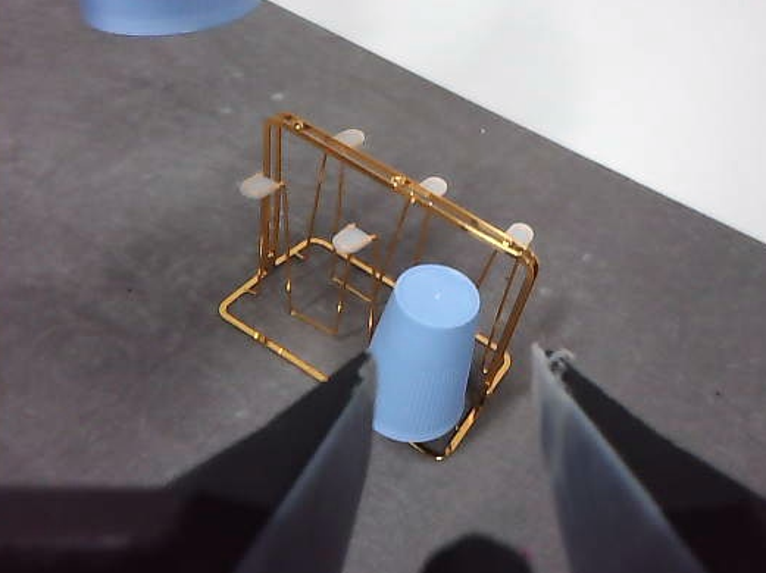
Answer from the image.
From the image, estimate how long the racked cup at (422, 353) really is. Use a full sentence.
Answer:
Along its longest axis, the racked cup at (422, 353) measures 12.8cm.
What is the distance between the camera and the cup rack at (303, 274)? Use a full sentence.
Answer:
Looking through the camera, the cup rack at (303, 274) is about 59.9cm away.
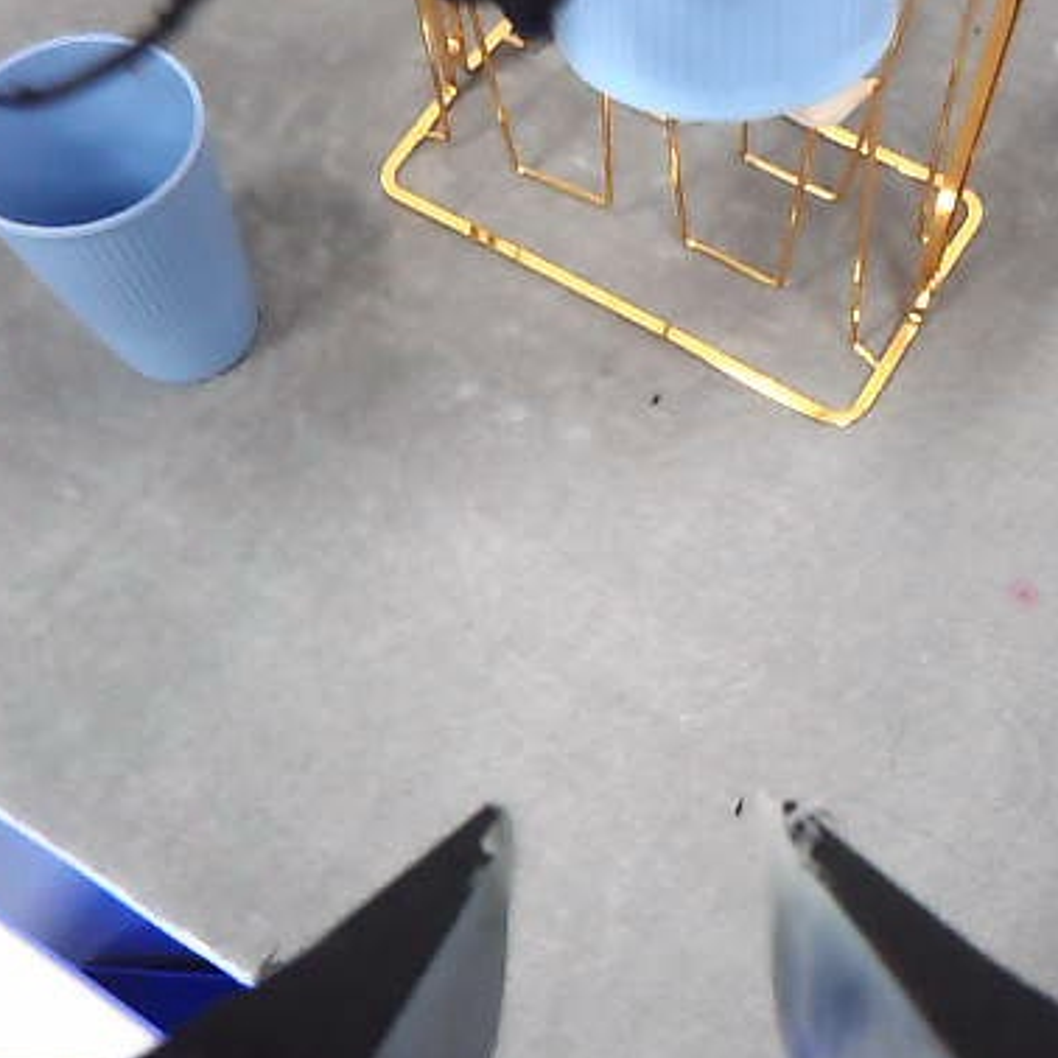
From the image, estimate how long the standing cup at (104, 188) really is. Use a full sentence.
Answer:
Along its longest axis, the standing cup at (104, 188) measures 9.9cm.
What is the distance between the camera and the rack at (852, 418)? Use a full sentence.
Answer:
Looking through the camera, the rack at (852, 418) is about 48.8cm away.
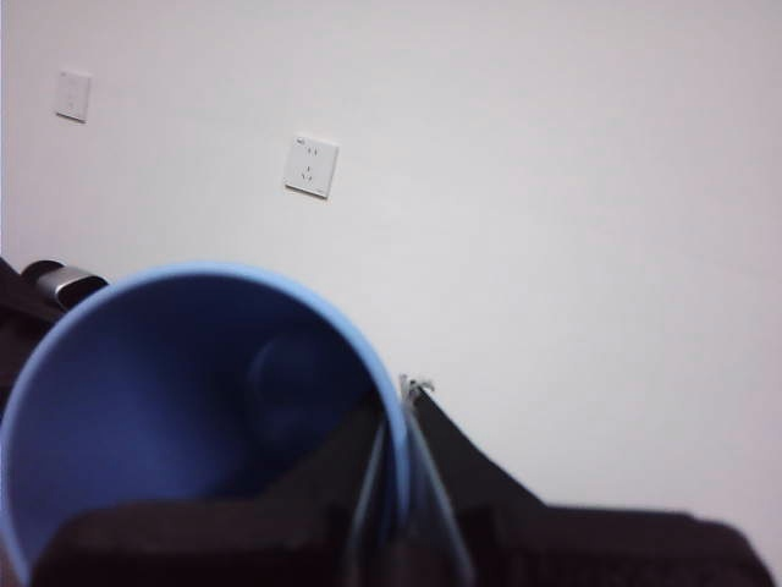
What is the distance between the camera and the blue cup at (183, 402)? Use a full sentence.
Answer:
Looking through the camera, the blue cup at (183, 402) is about 17.3cm away.
